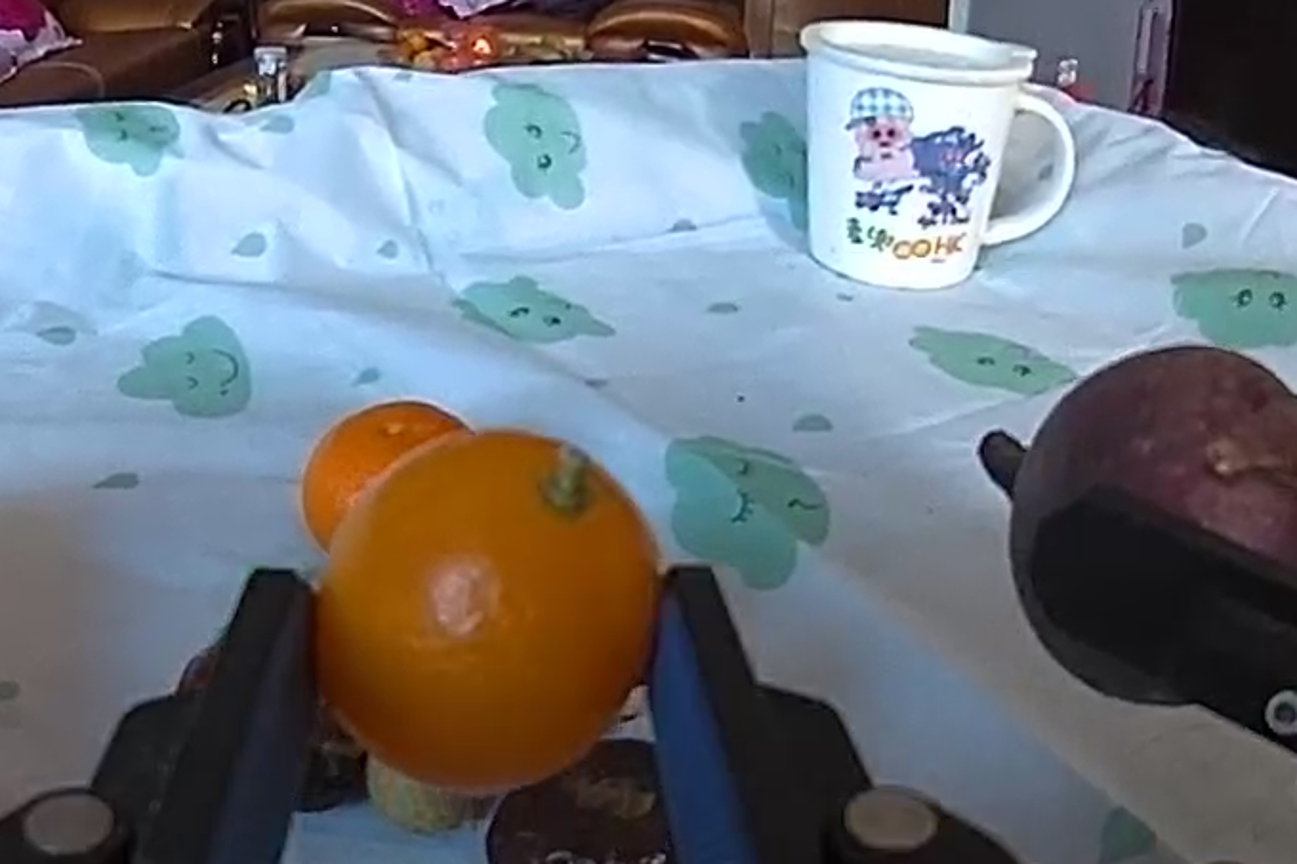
- In this photo, which edge of the small bright orange at (x=370, y=428) faces toward the printed white mug at (x=920, y=117): right or left?
- Right
- Would a coin placed midway between the small bright orange at (x=370, y=428) and the printed white mug at (x=920, y=117) be on the left of the printed white mug at (x=920, y=117) in the photo?
- Yes
- If rows were numbered upward starting from the bottom edge, which of the large orange at (x=496, y=582) or the printed white mug at (x=920, y=117) would be in a lower-numbered row?
- The large orange
